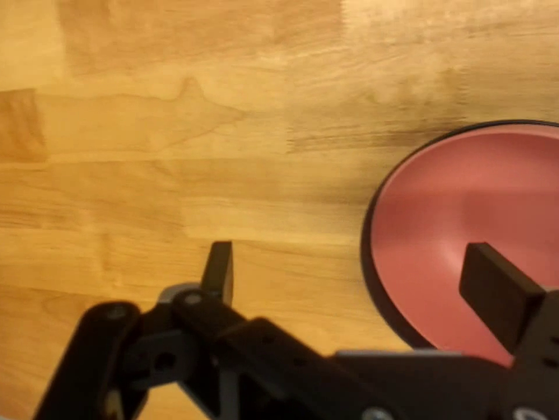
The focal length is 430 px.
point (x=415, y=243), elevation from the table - 1.8 cm
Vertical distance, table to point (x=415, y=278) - 3.1 cm
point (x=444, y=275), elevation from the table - 1.8 cm
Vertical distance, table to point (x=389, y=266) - 4.1 cm
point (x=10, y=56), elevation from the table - 0.0 cm
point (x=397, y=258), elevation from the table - 3.1 cm
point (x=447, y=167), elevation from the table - 1.6 cm
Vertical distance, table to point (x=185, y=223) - 0.0 cm
